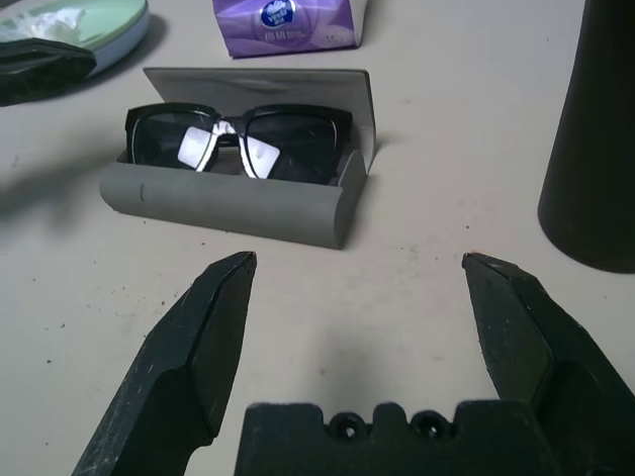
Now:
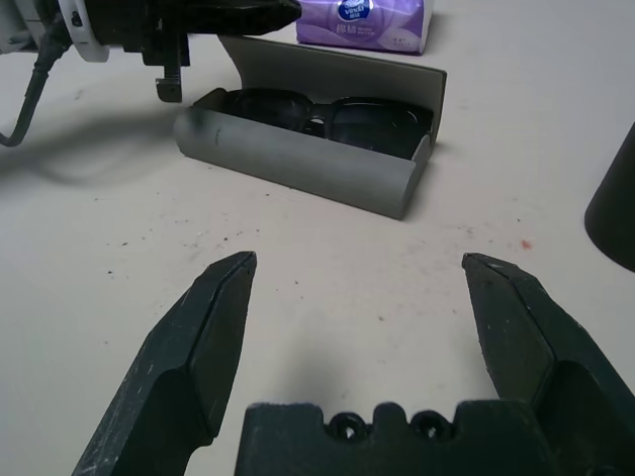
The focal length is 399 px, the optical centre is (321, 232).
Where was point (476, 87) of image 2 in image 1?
[418, 74]
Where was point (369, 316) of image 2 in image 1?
[310, 369]
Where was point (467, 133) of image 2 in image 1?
[409, 131]
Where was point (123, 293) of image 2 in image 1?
[62, 383]
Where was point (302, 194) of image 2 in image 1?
[238, 236]
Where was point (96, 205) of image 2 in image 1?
[34, 286]
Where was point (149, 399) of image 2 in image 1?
on the gripper
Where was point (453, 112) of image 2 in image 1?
[394, 109]
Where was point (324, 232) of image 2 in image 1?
[261, 278]
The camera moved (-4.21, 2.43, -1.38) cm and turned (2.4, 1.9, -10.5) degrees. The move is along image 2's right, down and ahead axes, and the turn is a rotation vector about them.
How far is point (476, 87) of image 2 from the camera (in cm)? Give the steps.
In image 1: (418, 74)
Lens distortion: small
With the camera's turn undone = (418, 74) rotated by (-2.4, -1.9, 10.5) degrees = (428, 113)
Parallax in x = 428 − 476 = -48 px
Pixels from centre = 428 − 321 = 107 px
Depth = (focal length × move right − pixels from centre × move ahead) ÷ parallax = (399 × (-4.21) − 107 × (-1.38)) ÷ (-48) = (-1679.79 − (-147.66)) ÷ (-48) = -1532.13 ÷ (-48) = 31.9 cm
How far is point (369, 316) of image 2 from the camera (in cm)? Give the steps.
In image 1: (310, 369)
Lens distortion: small
With the camera's turn undone = (310, 369) rotated by (-2.4, -1.9, 10.5) degrees = (270, 383)
Parallax in x = 270 − 369 = -99 px
Pixels from centre = 270 − 321 = -51 px
Depth = (focal length × move right − pixels from centre × move ahead) ÷ parallax = (399 × (-4.21) − (-51) × (-1.38)) ÷ (-99) = (-1679.79 − 70.38) ÷ (-99) = -1750.17 ÷ (-99) = 17.7 cm
